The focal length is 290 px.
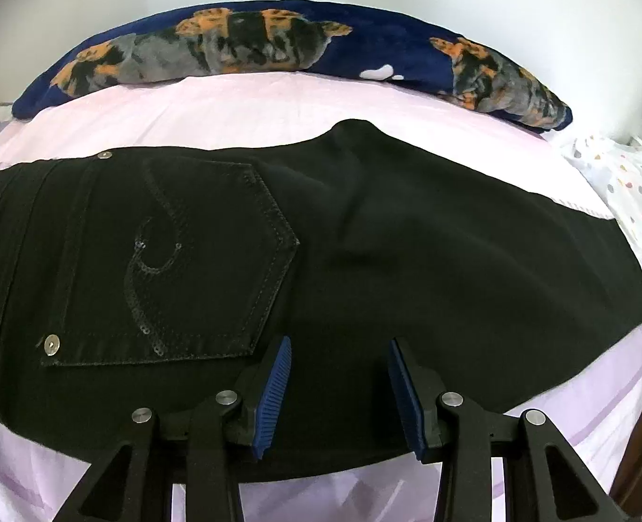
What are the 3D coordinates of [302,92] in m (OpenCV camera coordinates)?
(-0.025, -0.207, 0.315)

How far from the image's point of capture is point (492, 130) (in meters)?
0.396

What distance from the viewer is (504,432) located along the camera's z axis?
5.8 cm

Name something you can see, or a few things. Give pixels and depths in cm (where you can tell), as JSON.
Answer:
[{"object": "back pocket", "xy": [185, 259], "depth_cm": 13.3}, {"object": "navy pillow", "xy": [289, 42], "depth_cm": 30.2}, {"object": "white dotted cloth", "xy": [633, 193]}]

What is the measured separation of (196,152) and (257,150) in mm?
44

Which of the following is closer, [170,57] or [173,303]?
[173,303]

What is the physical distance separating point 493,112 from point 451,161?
1.160ft

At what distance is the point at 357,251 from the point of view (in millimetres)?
160

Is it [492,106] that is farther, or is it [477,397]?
[492,106]

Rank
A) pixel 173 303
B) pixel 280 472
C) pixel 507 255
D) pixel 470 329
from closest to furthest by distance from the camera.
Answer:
pixel 280 472
pixel 173 303
pixel 470 329
pixel 507 255

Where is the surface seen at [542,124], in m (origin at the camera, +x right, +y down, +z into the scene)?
(0.500, -0.316, 0.462)

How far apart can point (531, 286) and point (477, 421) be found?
0.167m

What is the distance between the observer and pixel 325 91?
33.0cm

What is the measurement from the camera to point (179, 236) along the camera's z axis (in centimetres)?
14.0

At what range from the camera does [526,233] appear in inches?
8.43

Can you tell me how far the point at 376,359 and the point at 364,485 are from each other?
0.194ft

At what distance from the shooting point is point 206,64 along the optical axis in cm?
29.8

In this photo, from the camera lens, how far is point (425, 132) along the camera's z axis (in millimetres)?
313
